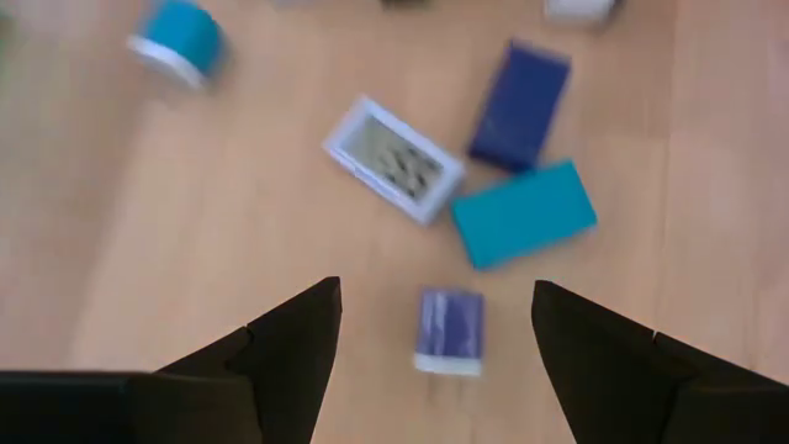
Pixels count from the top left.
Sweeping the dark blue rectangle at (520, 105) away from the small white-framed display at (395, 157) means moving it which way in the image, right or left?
right
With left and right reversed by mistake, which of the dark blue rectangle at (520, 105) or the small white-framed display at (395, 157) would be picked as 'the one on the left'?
the dark blue rectangle
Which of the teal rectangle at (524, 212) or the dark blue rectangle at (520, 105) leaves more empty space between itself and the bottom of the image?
the dark blue rectangle
